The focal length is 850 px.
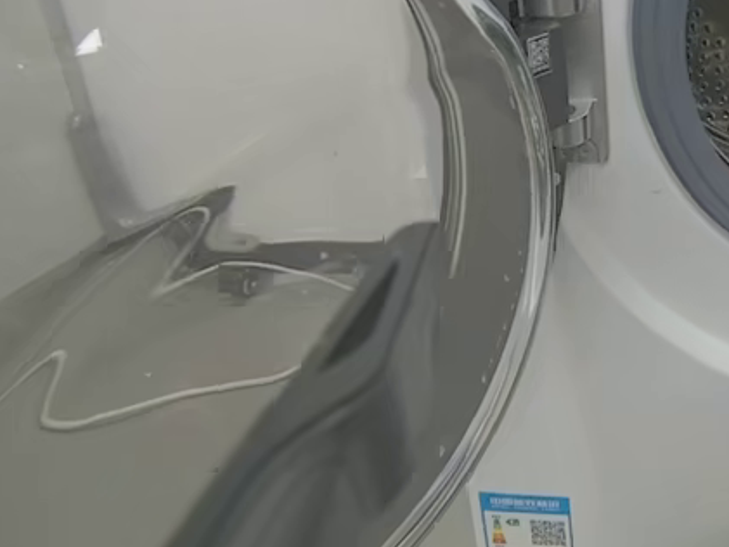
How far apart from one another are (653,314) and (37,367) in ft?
1.144

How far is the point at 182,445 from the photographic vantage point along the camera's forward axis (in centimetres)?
36.3

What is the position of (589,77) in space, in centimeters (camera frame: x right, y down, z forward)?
(12.5, -11.5, 48.4)

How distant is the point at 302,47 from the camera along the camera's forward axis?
337 mm

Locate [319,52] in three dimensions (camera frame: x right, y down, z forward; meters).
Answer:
(-0.017, -0.084, 0.340)

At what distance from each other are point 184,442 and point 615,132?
0.286 m

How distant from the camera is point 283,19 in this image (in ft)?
1.080

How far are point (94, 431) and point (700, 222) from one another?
0.341 metres

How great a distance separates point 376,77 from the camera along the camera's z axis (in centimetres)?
35.3

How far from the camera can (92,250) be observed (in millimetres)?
329

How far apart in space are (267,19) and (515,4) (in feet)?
0.482

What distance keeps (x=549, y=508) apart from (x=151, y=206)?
1.363 feet

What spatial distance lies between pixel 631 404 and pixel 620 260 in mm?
104

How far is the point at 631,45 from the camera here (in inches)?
18.41

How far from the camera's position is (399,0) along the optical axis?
0.336 m

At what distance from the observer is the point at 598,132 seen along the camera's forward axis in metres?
0.500

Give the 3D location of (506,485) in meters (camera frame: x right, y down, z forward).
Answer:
(0.101, 0.156, 0.642)

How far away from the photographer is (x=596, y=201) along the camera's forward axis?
0.521 metres
